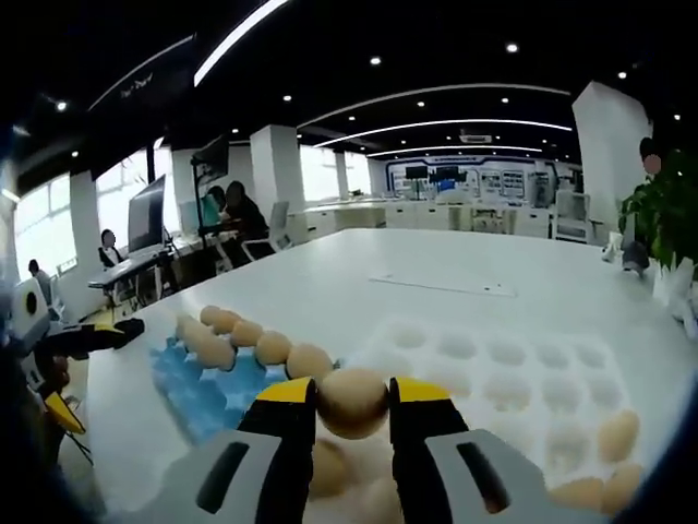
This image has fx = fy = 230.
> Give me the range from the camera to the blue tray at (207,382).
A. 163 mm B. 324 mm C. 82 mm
A
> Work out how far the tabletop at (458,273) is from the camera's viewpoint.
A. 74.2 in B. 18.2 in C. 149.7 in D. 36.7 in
B
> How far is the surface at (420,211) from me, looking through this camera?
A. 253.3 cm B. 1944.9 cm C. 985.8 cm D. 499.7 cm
A
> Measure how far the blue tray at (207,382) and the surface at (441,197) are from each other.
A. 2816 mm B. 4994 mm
A
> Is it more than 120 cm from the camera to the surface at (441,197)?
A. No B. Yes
B
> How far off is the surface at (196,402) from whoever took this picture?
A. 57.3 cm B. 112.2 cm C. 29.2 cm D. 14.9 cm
D
